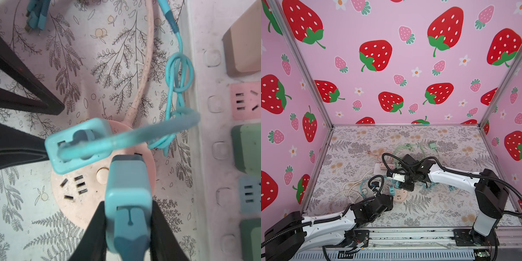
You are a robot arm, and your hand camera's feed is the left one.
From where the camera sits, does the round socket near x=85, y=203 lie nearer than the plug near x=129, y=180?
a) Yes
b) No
b) No
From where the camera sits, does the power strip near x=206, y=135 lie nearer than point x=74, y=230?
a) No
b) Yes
b) Yes
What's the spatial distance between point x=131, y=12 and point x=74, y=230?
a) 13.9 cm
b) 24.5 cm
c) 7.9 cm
b) 24.5 cm
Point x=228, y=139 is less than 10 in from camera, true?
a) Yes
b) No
a) Yes
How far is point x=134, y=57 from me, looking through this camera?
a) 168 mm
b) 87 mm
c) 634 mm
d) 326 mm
a) 168 mm
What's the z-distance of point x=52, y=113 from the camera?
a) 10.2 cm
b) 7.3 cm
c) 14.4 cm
c) 14.4 cm
